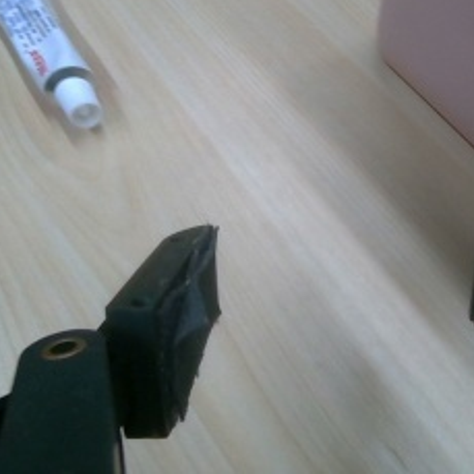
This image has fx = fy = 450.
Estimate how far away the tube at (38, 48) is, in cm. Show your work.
Real span ≈ 2.3 cm
Endpoints: (19, 61), (65, 32)
Apparent span = √((65 − 19)² + (61 − 32)²) = 54 px
Distance = focal length × real span ÷ apparent span = 450 × 2.3 ÷ 54 = 19.2 cm
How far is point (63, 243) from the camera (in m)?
0.168
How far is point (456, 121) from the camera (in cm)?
19.5
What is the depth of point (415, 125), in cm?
20.0
